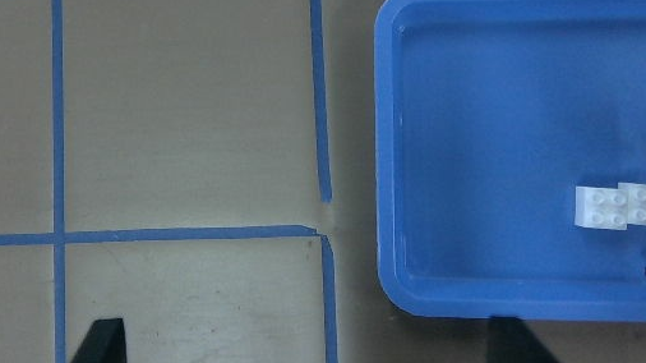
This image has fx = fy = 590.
- After a 56 centimeters push forward along its pointing axis, is the end effector still shy of the block at pixel [599, 205]?
= no
- Please say if the block at pixel [599, 205] is on the left or right of the tool.
= right
